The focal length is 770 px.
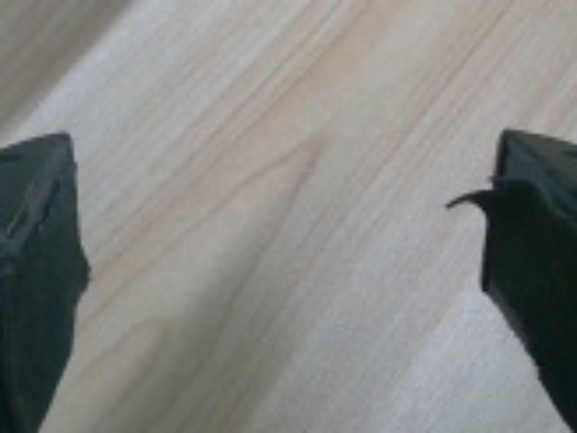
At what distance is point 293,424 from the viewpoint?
0.482 feet

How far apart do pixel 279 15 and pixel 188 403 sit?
85 millimetres

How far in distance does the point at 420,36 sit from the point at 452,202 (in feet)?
0.127

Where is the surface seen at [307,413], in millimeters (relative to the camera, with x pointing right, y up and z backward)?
(3, -38, -148)

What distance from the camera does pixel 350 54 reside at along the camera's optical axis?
0.169 m

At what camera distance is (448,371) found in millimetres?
156

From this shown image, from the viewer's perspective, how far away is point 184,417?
0.143 meters

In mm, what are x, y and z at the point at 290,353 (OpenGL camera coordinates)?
(0, -27, -150)

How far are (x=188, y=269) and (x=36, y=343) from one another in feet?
0.231

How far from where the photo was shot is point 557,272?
0.089 m

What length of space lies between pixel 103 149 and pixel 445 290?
0.075 metres

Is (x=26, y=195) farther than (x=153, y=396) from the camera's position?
No

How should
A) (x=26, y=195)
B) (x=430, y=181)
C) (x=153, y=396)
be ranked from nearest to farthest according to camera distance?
(x=26, y=195) < (x=153, y=396) < (x=430, y=181)

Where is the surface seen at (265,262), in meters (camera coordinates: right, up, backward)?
(-0.005, -0.009, -0.154)

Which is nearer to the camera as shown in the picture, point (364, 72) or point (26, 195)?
point (26, 195)

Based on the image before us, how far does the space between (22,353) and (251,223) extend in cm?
8.3

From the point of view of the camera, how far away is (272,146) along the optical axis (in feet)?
0.525

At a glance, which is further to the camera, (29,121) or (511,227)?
(29,121)

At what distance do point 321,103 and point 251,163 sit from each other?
21 mm

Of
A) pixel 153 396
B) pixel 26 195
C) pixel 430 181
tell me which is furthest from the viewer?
pixel 430 181

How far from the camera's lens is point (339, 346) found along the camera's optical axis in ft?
0.500

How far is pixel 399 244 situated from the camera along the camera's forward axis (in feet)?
0.526

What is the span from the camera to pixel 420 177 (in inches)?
6.50
